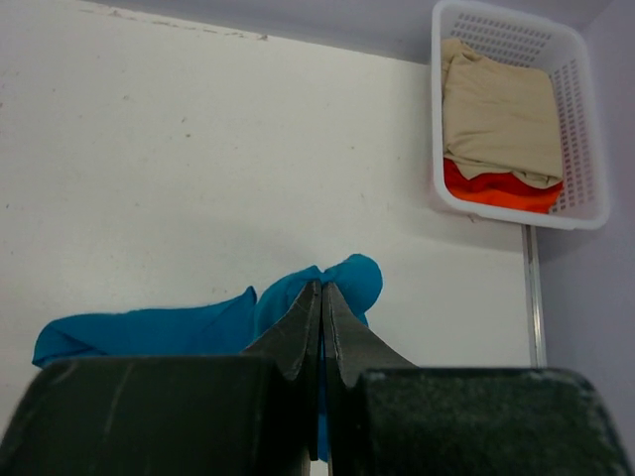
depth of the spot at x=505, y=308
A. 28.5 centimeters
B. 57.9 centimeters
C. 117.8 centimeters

B

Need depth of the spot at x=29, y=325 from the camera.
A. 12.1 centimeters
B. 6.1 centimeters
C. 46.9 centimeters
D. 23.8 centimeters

C

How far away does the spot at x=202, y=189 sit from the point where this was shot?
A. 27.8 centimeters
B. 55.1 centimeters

B

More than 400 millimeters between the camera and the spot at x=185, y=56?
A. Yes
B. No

A

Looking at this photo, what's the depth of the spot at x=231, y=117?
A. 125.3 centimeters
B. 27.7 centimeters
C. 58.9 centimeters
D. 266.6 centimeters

C

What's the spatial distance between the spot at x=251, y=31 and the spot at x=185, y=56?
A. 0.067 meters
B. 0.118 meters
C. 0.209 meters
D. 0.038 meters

B

